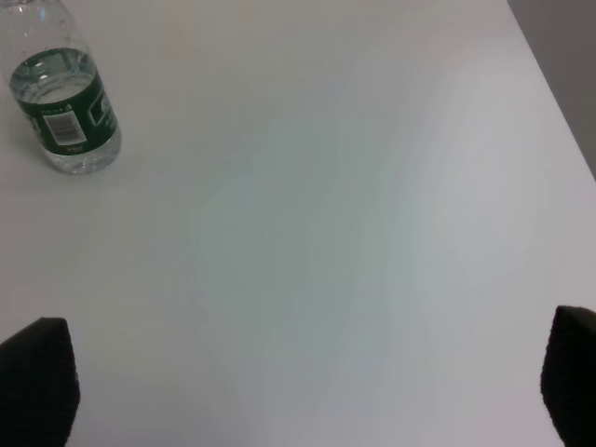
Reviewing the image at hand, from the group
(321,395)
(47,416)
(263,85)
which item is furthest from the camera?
(263,85)

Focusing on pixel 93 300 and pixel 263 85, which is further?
pixel 263 85

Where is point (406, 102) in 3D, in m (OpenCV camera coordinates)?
(0.094, -0.105, 0.477)

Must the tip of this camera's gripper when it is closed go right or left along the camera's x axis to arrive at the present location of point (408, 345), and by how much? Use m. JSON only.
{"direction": "right", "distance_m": 0.064}

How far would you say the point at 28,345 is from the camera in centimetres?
10.1

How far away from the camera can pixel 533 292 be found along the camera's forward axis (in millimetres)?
364

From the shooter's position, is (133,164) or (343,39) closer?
(133,164)

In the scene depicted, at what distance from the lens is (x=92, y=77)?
0.384 m

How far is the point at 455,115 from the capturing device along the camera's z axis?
467 millimetres

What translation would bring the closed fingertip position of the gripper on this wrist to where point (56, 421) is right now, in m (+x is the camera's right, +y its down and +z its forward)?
(-0.051, 0.007, -0.010)

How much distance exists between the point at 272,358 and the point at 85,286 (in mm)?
134

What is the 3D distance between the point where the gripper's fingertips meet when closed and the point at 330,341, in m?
0.229

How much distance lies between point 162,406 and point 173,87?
11.16 inches

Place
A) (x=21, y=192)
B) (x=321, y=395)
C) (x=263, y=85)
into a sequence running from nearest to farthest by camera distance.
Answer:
1. (x=321, y=395)
2. (x=21, y=192)
3. (x=263, y=85)

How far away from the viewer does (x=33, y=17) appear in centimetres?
35.3

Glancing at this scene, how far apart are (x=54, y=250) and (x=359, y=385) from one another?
22.4 cm

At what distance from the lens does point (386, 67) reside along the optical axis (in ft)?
1.659

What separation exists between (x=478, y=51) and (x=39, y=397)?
505mm

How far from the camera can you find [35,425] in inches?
4.02

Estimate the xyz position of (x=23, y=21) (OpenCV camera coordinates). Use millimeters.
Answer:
(-168, -126, 349)

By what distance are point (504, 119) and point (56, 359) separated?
16.93 inches

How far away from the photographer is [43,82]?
1.195 ft

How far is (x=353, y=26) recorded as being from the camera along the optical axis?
0.545 metres

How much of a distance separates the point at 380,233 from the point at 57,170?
0.818ft

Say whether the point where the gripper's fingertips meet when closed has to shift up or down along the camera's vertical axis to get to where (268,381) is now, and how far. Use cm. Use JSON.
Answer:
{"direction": "down", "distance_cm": 6.0}

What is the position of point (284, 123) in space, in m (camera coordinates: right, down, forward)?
(-0.009, -0.086, 0.463)
